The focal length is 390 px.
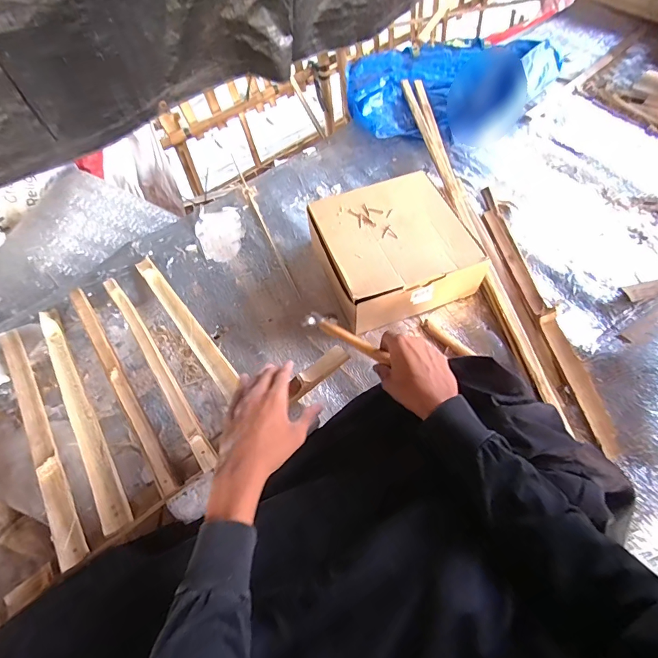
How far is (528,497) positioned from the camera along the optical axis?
0.390m

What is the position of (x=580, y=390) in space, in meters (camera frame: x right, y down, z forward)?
(0.398, 0.097, 0.614)

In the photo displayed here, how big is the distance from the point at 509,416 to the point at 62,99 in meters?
1.203

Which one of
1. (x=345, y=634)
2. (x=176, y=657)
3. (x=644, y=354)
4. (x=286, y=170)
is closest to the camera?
(x=176, y=657)

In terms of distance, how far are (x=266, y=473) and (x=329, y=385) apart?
25.9 centimetres

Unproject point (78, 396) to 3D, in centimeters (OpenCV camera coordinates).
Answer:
(-40.9, 11.1, 63.4)

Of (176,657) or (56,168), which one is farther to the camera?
(56,168)

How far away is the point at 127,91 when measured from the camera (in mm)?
1049

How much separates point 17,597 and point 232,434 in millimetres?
327

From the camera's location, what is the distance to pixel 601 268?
2.409 ft

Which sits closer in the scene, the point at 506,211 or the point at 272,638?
the point at 272,638

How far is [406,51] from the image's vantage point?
1.126m

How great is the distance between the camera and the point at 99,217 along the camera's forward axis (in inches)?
41.43

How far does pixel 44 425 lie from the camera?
2.005 feet

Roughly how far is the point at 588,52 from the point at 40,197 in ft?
5.357

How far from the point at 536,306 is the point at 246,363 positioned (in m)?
0.531

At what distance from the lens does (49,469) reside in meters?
0.550

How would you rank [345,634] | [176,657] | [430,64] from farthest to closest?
[430,64], [345,634], [176,657]

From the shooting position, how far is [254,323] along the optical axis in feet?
2.465

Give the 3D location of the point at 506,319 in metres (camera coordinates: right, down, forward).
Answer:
(0.311, -0.017, 0.681)

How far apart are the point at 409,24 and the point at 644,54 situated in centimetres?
88.1

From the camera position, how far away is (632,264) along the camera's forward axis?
741mm

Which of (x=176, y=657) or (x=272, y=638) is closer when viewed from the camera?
(x=176, y=657)
